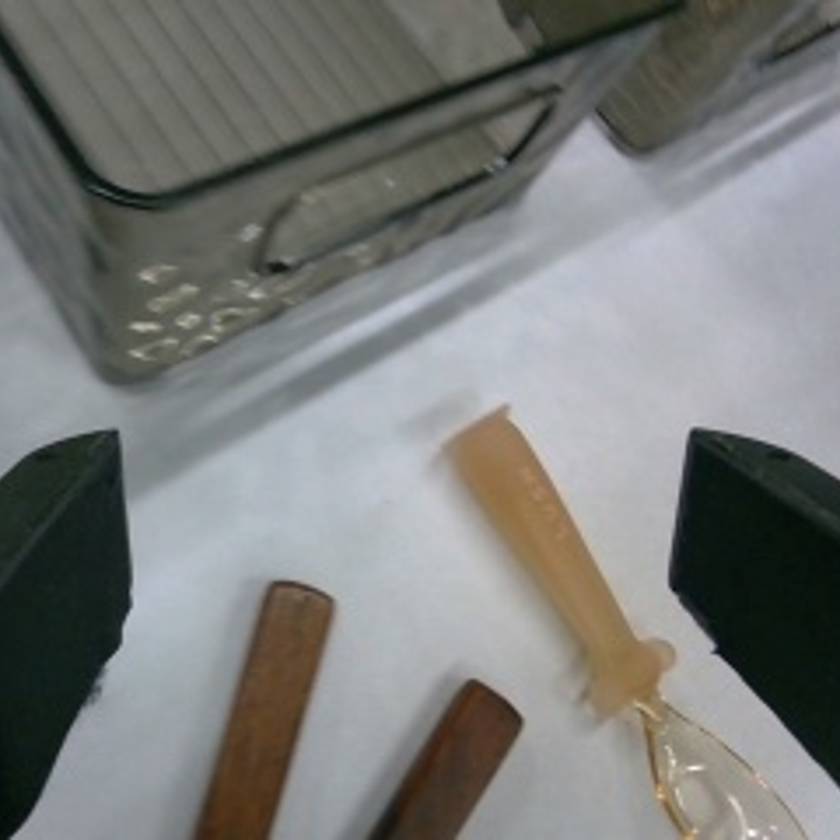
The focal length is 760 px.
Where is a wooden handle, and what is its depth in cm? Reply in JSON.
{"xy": [267, 708], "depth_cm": 16.0}
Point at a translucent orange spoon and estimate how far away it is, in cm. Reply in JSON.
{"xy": [722, 803], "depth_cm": 19.0}
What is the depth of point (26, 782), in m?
0.073
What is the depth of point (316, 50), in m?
0.241
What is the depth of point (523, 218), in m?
0.243
